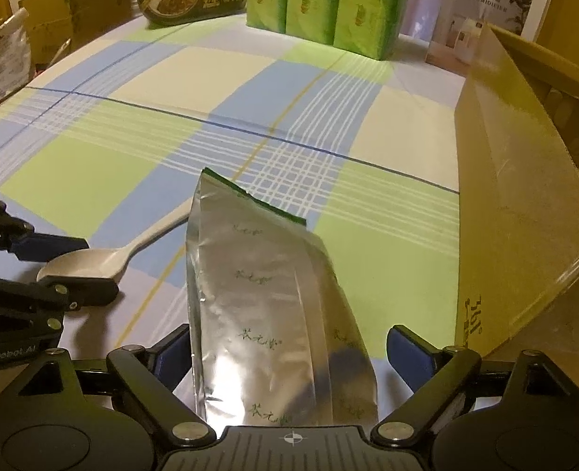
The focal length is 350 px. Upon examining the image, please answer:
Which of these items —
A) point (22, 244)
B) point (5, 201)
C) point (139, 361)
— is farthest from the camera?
point (5, 201)

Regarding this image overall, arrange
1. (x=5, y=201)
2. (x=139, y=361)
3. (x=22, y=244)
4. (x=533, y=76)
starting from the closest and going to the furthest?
(x=139, y=361)
(x=22, y=244)
(x=5, y=201)
(x=533, y=76)

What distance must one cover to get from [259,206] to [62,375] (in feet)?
0.337

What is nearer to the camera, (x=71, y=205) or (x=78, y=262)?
(x=78, y=262)

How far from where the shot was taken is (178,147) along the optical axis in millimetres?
299

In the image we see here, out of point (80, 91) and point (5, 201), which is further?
point (80, 91)

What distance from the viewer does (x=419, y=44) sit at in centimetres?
54.9

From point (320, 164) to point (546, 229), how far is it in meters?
0.201

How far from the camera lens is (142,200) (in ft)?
0.831

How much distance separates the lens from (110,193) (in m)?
0.256

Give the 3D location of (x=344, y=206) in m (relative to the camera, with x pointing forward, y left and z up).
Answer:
(0.264, -0.041, 0.022)

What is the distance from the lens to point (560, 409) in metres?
0.050

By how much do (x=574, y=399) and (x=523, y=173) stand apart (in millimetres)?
136

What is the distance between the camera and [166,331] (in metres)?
0.187

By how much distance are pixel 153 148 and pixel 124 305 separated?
0.159 m

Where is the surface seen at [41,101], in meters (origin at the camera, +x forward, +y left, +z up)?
(0.356, 0.327, 0.180)

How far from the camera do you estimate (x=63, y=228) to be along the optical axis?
0.229 meters

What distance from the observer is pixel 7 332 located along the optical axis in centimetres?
10.2

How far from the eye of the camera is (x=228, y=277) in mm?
121

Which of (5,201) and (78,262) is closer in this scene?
(78,262)

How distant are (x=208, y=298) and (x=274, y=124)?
249mm

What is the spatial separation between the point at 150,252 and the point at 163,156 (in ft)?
0.349

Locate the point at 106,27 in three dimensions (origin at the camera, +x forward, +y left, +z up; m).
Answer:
(1.022, 0.684, 0.786)
